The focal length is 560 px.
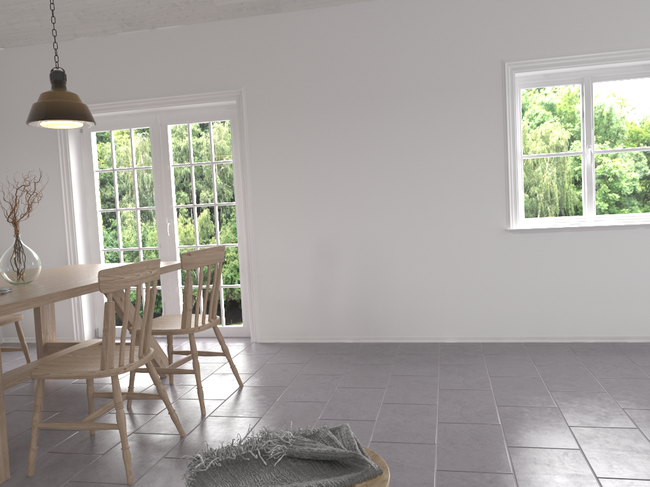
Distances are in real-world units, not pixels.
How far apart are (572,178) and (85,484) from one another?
149 inches

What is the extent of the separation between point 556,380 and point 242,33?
3419 mm

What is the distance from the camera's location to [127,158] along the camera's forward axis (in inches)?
198

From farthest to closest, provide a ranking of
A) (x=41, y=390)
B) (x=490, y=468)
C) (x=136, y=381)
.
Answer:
(x=136, y=381), (x=41, y=390), (x=490, y=468)

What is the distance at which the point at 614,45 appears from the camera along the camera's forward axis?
3958 mm

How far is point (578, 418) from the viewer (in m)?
2.75

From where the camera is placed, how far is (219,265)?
3365 millimetres

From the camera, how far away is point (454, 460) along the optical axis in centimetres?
238

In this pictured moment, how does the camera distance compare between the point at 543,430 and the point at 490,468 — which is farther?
the point at 543,430

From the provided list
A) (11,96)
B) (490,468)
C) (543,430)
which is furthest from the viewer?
(11,96)

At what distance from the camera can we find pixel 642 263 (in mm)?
4028

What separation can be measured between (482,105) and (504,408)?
226 cm

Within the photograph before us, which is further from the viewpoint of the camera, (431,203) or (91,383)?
(431,203)

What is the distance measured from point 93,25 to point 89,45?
195 millimetres

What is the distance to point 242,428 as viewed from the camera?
9.35 ft

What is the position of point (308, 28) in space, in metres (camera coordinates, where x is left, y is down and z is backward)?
(0.13, -1.68, -4.40)

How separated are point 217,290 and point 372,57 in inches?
86.2

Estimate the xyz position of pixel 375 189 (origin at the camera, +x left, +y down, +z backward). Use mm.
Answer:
(-393, -423, -4384)

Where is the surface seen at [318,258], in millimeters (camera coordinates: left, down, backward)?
(54, 120, -4521)

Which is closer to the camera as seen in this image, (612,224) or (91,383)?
(91,383)

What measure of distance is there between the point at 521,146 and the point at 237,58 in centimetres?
234

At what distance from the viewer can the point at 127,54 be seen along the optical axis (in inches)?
186

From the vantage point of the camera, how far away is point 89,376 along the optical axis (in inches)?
93.1
